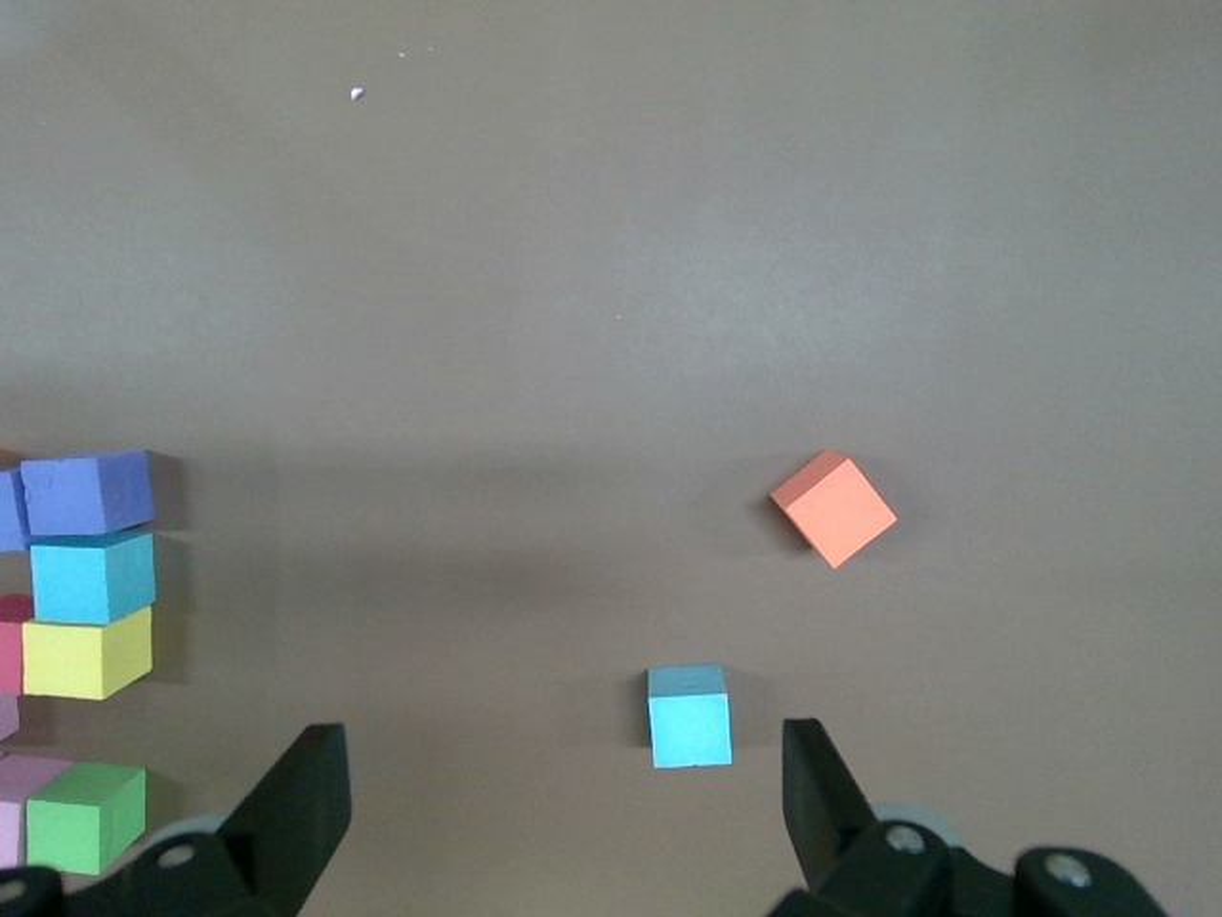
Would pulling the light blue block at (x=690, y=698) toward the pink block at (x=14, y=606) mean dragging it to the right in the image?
No.
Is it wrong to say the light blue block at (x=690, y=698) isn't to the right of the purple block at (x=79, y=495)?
Yes.
